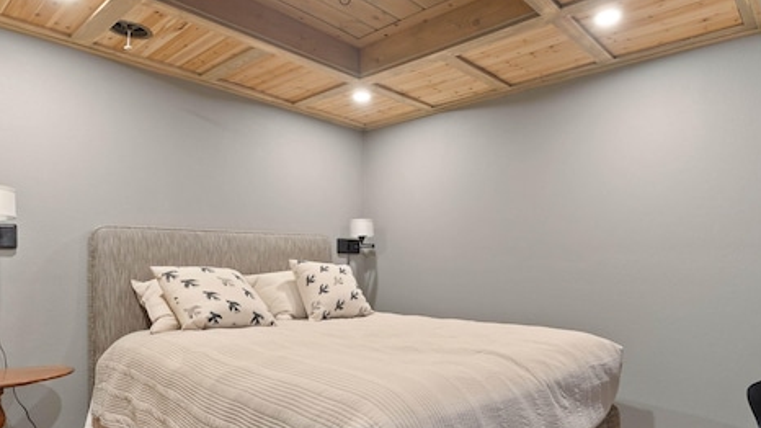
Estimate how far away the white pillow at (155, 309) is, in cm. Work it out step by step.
Opposite edges: (144, 280), (166, 331)
Physical span ≈ 29.9 cm
Span in pixels = √((166 - 144)² + (331 - 280)²) = 56 px
Focal length ≈ 490 px
Distance = focal length × physical span / span in pixels = 490 × 29.9 / 56 = 261.6 cm
